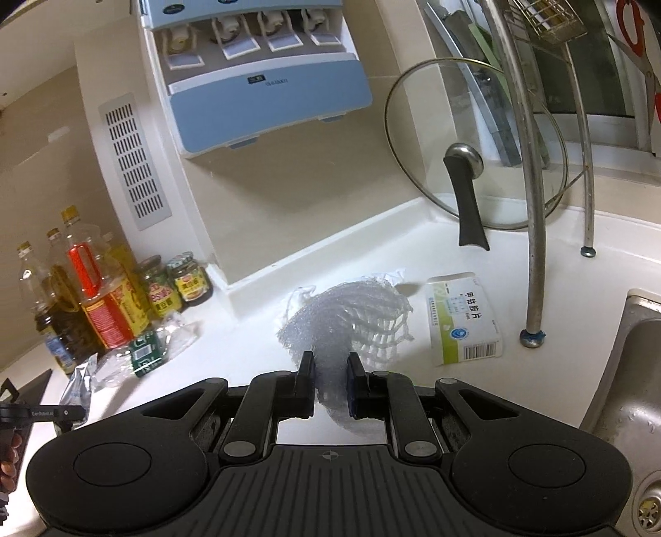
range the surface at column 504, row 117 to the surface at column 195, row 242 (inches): 26.7
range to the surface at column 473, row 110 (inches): 18.7
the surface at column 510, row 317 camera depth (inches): 12.2
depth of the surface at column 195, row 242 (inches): 24.9
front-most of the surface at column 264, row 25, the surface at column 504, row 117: surface at column 264, row 25
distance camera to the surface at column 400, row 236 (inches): 23.9
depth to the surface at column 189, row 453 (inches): 2.0
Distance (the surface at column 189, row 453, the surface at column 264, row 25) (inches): 20.3
